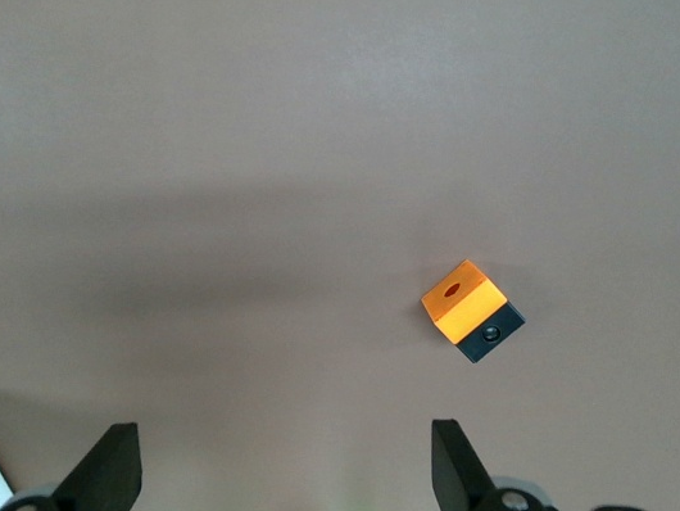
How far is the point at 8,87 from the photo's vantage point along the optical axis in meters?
0.504

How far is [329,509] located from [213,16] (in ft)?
2.020

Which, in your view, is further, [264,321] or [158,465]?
[158,465]

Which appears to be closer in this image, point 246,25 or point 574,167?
point 246,25

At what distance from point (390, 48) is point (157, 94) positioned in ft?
0.818

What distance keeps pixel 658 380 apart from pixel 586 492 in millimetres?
177

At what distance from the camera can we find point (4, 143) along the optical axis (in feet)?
1.701

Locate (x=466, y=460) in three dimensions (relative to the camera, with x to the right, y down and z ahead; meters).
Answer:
(0.031, 0.050, 0.122)

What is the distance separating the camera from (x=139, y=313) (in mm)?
577

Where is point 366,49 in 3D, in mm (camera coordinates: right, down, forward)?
(27, -213, 509)

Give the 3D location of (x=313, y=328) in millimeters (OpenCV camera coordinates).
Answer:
(-32, 86, 591)

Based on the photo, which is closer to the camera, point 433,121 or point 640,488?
point 433,121

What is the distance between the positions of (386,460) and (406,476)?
3.6 centimetres

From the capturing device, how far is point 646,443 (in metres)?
0.652

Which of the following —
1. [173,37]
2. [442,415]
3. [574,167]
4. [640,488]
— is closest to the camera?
[173,37]

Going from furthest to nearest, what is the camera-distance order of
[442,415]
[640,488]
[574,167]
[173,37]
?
[640,488]
[442,415]
[574,167]
[173,37]

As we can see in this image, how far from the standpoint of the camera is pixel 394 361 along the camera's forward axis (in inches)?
23.89

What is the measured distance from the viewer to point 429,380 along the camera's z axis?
2.019ft

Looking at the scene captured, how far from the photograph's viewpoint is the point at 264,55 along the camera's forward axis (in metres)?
0.507

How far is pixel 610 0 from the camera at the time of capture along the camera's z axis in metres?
0.507

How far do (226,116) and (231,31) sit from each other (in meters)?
0.085

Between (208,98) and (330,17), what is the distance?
0.151m

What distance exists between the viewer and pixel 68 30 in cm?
49.2
